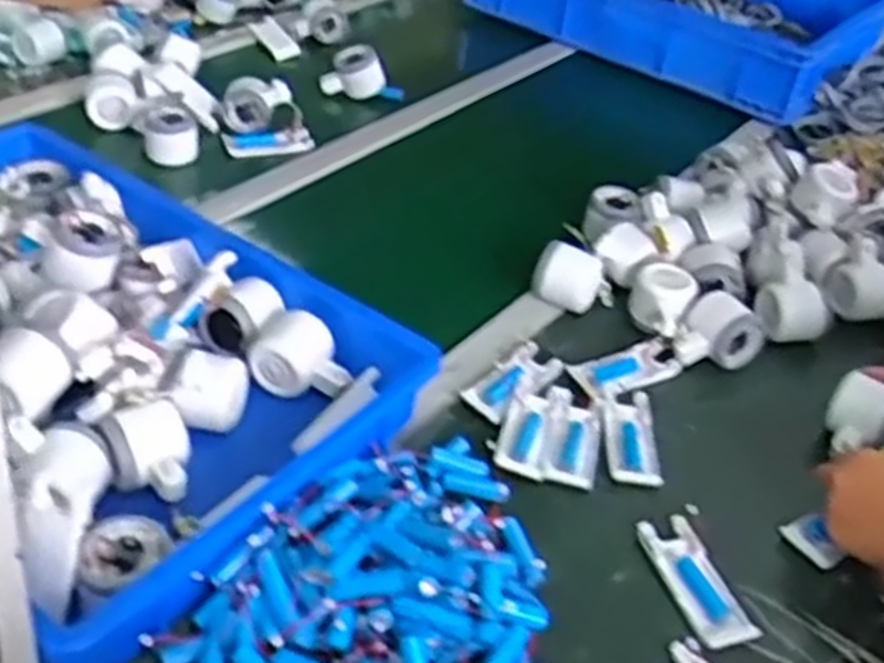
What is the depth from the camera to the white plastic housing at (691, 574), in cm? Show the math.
Opposite edges: (645, 521), (729, 649)
True size across the line of sight ≈ 10.6 cm
Apparent size = √((729 − 645)² + (649 − 521)²) = 153 px
Focal length ≈ 1010 px
Distance from the camera = focal length × true size / apparent size = 1010 × 10.6 / 153 = 70.0 cm
